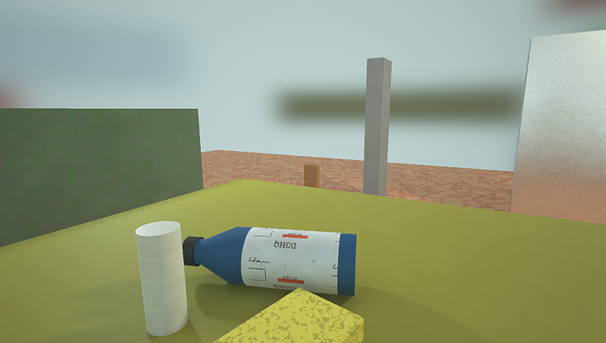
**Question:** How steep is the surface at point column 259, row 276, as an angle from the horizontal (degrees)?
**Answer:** 77

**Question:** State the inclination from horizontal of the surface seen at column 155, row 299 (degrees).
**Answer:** 90

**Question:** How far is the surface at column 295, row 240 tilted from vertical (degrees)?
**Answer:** 65

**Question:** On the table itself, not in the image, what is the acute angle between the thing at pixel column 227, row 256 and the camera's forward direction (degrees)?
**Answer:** 79

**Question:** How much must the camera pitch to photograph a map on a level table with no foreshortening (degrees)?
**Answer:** 79

